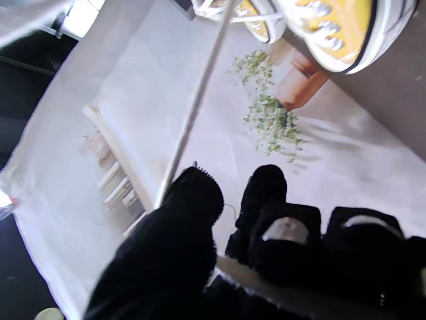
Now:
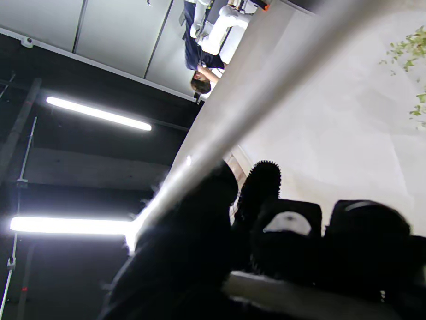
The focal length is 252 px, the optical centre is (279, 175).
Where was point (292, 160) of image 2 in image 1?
[155, 145]
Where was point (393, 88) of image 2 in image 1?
[234, 96]
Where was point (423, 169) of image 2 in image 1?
[248, 163]
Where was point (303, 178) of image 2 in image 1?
[165, 162]
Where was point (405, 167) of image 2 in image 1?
[238, 160]
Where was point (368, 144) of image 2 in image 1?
[215, 139]
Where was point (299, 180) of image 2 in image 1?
[162, 163]
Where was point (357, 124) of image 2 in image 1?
[208, 121]
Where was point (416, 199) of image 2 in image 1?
[243, 183]
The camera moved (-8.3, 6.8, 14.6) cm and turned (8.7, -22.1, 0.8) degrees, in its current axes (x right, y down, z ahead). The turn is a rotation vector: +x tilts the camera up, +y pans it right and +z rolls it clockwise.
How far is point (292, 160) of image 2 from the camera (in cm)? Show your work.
Same point in image 1: (155, 145)
Lens distortion: small
With the camera's turn undone = (155, 145) rotated by (-8.7, 22.1, -0.8) degrees = (261, 186)
Parallax in x = 261 − 292 = -31 px
Pixels from centre = 261 − 279 = -18 px
Depth = (focal length × move right − pixels from centre × move ahead) / parallax = (252 × (-8.3) − (-18) × 14.6) / (-31) = (-2091.6 − (-262.8)) / (-31) = -1828.8 / (-31) = 59.0 cm
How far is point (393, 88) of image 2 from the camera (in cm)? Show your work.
Same point in image 1: (234, 96)
Lens distortion: small
With the camera's turn undone = (234, 96) rotated by (-8.7, 22.1, -0.8) degrees = (332, 136)
Parallax in x = 332 − 393 = -61 px
Pixels from centre = 332 − 279 = 53 px
Depth = (focal length × move right − pixels from centre × move ahead) / parallax = (252 × (-8.3) − 53 × 14.6) / (-61) = (-2091.6 − 773.8) / (-61) = -2865.4 / (-61) = 47.0 cm
